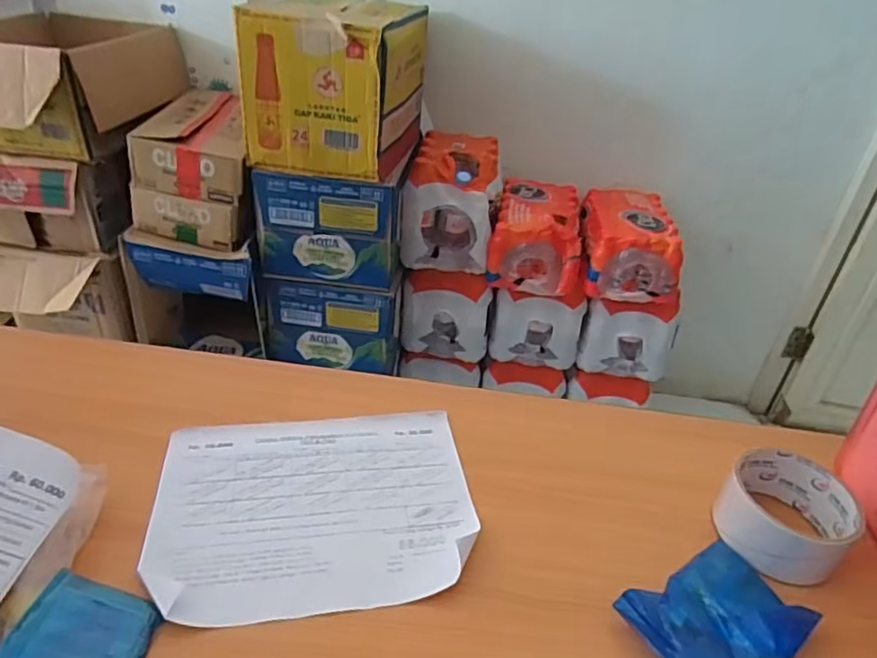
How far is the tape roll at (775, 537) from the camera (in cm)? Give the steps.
Endpoints: (731, 469), (843, 558)
Physical size: about 10.0 cm
Size in pixels = sqrt((843 - 731)^2 + (558 - 469)^2) = 143 px
Focal length: about 600 px
Depth = focal length * physical size / size in pixels = 600 * 10.0 / 143 = 42.0 cm
